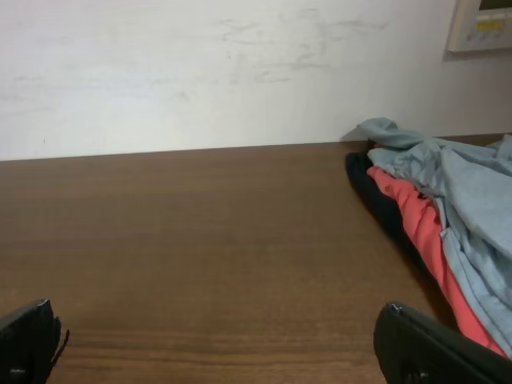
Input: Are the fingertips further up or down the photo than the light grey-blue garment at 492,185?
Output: down
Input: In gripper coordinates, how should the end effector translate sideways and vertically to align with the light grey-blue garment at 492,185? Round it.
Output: 28 cm to the right, then 7 cm down
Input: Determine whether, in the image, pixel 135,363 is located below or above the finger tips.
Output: below
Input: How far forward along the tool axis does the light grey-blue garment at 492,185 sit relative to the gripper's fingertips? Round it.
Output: 25 cm
